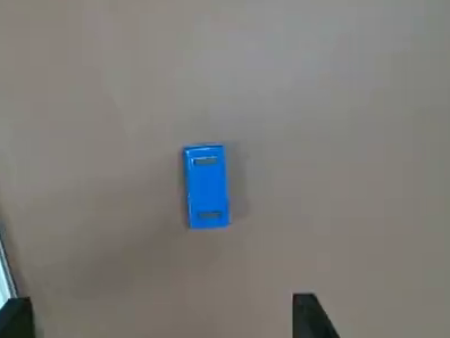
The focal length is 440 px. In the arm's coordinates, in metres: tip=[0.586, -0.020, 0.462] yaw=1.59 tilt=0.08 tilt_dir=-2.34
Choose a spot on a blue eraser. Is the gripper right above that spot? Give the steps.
Blue eraser: at (206, 175)
Where the gripper would land: (203, 165)
Offset right in the image ≈ 0.004 m
Offset up in the image ≈ -0.014 m
Image right, in the arm's axes = (cos(yaw), sin(yaw)) = (cos(1.59), sin(1.59)) = (-0.019, 1.000)
Image up, in the arm's axes = (-sin(yaw), cos(yaw)) = (-1.000, -0.019)
Move = offset right × image right + offset up × image up = 0.004 × (-0.019, 1.000) + (-0.014) × (-1.000, -0.019) = (0.014, 0.004) m
New position = tip + move = (0.586, -0.020) + (0.014, 0.004) = (0.600, -0.016) m
Length of the move = √(0.014² + 0.004²) = 0.015 m
Lined up (within 0.02 m)? 0.015 < 0.02, so yes
